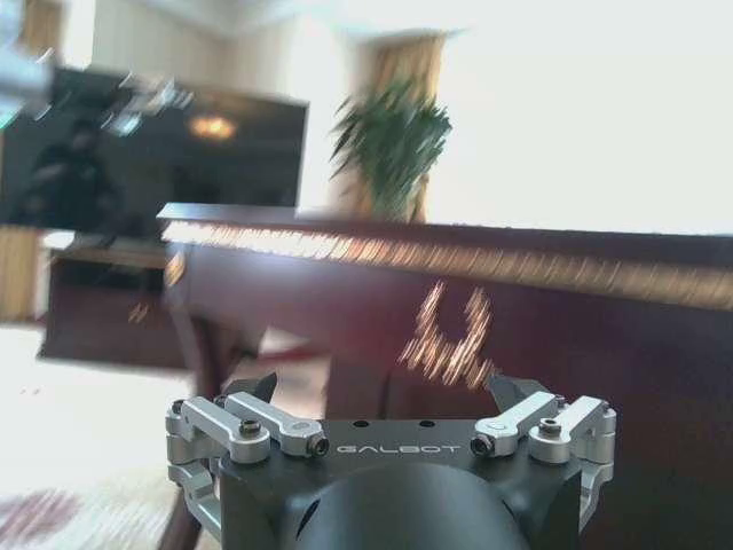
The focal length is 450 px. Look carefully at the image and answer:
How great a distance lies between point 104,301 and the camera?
2.385 metres

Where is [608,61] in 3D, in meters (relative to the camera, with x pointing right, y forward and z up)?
(1.308, 2.361, 1.151)

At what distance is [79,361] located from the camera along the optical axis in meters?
2.382

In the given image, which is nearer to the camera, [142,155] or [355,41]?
[142,155]

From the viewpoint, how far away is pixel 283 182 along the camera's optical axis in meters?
2.584

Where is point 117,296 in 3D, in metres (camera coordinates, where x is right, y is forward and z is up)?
(-1.316, 2.397, -0.098)

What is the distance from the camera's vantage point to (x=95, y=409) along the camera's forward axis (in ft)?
6.059

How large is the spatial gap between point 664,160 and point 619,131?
0.277m

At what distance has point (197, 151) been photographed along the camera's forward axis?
2439 mm

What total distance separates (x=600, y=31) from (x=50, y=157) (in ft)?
9.692

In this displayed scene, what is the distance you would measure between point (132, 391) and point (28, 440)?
585mm

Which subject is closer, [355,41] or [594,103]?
[594,103]

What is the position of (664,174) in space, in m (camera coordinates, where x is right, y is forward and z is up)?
(1.475, 2.170, 0.504)

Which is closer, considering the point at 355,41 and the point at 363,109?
the point at 363,109

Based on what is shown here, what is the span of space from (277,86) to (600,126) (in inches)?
75.13

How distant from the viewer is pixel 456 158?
115.72 inches

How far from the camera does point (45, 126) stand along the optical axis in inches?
88.33

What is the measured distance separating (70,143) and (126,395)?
4.316ft

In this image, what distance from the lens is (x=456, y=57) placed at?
2.982 metres

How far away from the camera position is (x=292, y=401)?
221.3 cm

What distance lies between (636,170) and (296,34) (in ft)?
6.842
